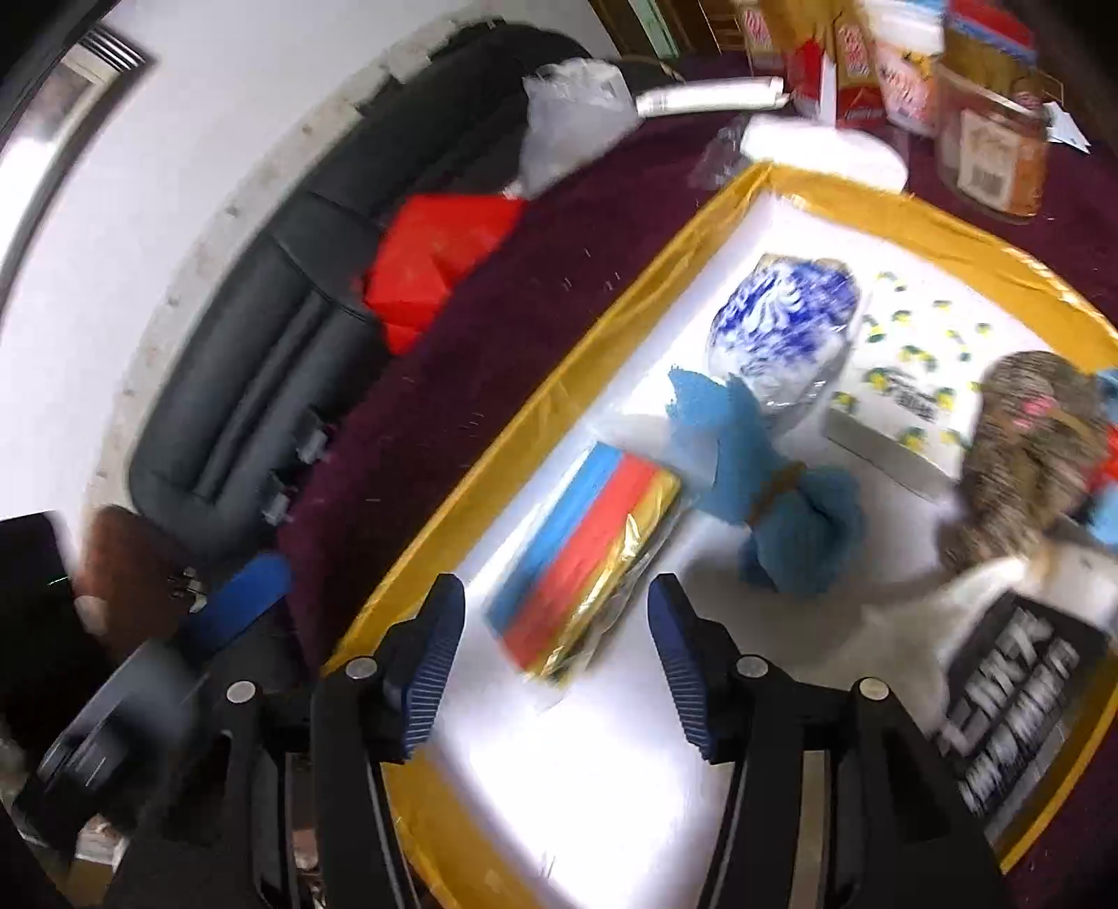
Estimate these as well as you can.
The estimated distance from the white mat at (x=559, y=803) to the striped pack at (x=587, y=552) is 10.3 centimetres.
The breadth of the striped pack at (x=587, y=552) is about 3.8 centimetres.
From the lens, the white mat at (x=559, y=803) is about 12.9 centimetres away.
The camera is separated from the striped pack at (x=587, y=552) by 13.5 centimetres.
